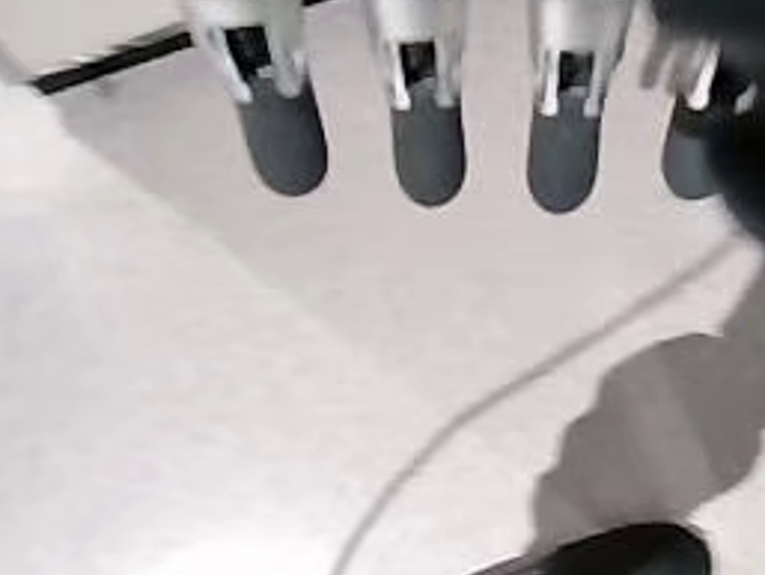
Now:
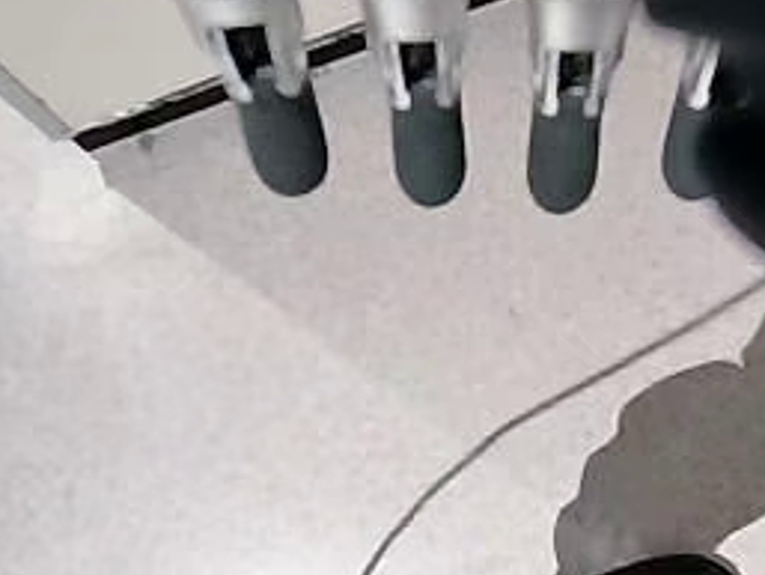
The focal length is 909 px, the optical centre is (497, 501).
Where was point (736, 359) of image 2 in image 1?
[714, 331]
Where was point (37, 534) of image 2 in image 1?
[2, 495]
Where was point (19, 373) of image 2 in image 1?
out of view
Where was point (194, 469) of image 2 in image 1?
[165, 430]
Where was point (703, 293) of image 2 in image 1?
[678, 260]
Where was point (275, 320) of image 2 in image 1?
[247, 278]
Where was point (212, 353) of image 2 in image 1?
[182, 311]
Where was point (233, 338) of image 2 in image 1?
[203, 296]
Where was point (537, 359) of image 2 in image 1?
[514, 324]
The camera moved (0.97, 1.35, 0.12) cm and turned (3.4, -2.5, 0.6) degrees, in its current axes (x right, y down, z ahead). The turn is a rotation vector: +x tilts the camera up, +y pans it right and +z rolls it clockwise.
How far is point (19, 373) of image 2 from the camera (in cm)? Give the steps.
Match in image 1: out of view, so can't triangulate
Estimated depth ≈ 60.0 cm
